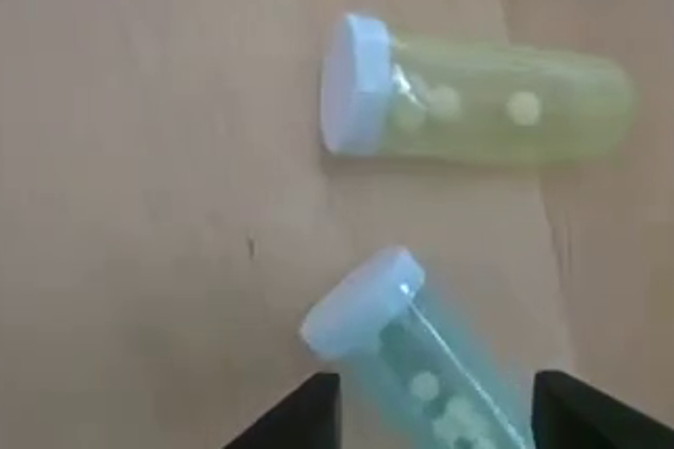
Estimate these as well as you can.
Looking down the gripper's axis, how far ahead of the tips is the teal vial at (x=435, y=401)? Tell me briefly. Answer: Around 0.7 inches to go.
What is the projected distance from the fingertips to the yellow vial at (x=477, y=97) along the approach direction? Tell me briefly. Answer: About 1.7 inches along the axis.
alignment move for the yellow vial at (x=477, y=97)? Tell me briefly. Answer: Shift 0.4 inches to the right and 1.8 inches up.
